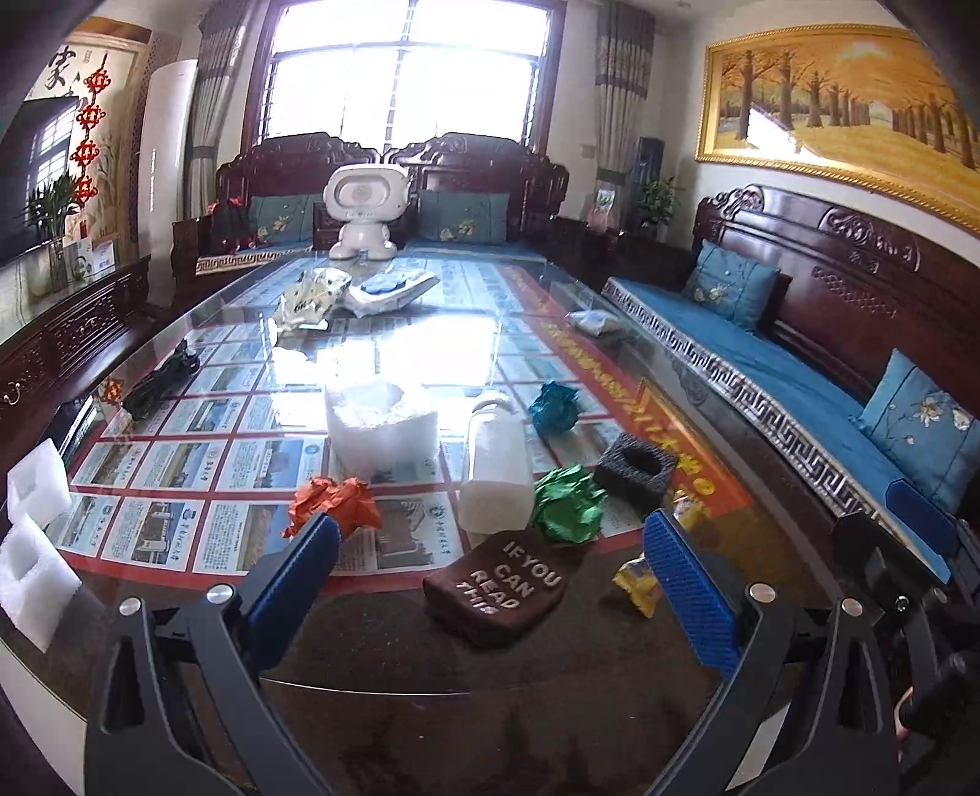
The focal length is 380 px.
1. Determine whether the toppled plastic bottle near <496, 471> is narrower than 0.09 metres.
Yes.
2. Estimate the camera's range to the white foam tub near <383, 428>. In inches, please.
11.1 inches.
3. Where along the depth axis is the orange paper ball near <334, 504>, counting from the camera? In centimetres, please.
22.0 centimetres.
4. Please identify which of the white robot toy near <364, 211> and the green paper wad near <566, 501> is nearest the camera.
The green paper wad.
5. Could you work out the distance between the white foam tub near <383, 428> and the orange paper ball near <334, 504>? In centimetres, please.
7.8 centimetres.
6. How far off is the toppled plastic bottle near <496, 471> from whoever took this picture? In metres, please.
0.248 metres.
